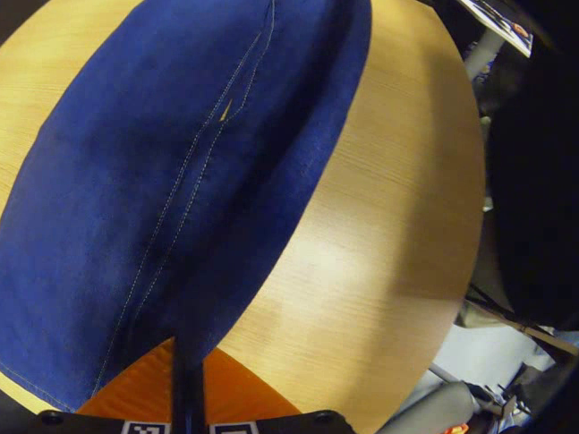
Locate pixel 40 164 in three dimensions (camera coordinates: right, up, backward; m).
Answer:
(-0.228, 0.063, -0.191)

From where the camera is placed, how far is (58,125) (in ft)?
0.655

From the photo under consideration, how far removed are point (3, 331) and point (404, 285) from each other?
38.4 cm

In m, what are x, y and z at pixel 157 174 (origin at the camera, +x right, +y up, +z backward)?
(-0.102, 0.039, -0.206)

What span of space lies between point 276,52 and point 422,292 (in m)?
0.282

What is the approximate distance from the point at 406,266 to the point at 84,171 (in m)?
0.296

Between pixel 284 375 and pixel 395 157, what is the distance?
230 mm

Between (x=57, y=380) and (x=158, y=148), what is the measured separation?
0.263 m

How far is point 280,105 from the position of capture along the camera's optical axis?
22.8cm

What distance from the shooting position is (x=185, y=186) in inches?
8.17

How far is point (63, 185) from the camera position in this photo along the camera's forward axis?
0.192 m

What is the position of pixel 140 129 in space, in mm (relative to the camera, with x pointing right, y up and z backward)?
(-121, 89, -211)

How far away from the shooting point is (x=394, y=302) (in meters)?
0.229

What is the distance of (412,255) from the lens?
237 millimetres

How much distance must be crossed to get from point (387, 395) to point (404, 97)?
12.90 inches

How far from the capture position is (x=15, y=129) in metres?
0.202

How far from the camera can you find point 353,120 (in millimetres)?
254

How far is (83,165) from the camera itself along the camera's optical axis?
198 millimetres
